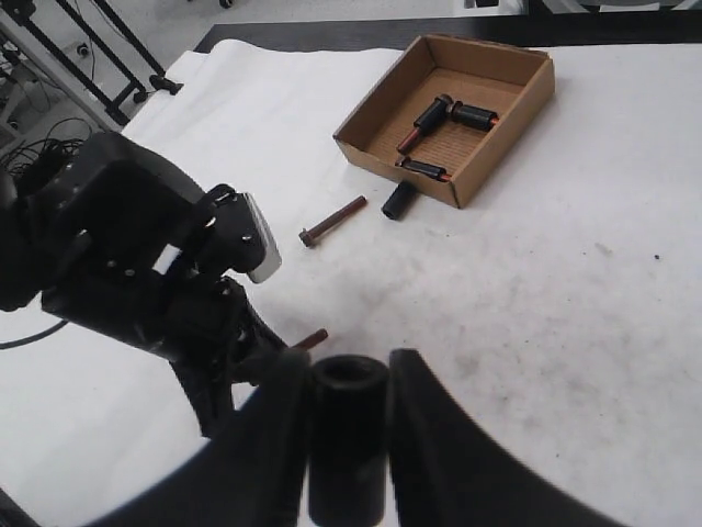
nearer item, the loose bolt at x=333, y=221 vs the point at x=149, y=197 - The point at x=149, y=197
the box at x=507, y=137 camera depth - 478 mm
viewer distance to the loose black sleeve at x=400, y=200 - 493 mm
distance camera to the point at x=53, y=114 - 2522 mm
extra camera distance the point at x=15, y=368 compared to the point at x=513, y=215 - 140 mm
